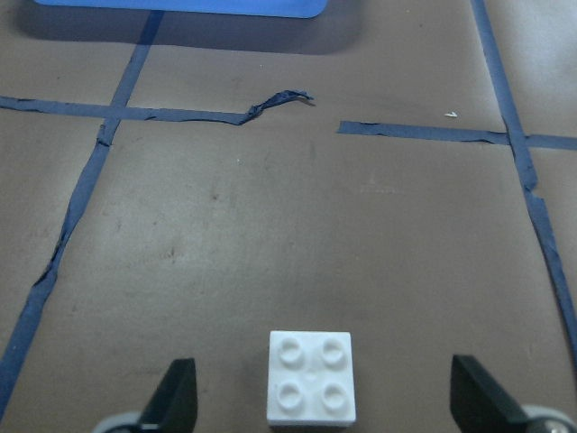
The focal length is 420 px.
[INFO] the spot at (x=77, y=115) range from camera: 25 cm
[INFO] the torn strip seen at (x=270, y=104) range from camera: 26 cm
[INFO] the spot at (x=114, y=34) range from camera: 29 cm
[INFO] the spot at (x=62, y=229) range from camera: 21 cm
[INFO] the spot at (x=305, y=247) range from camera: 21 cm
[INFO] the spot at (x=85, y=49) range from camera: 28 cm
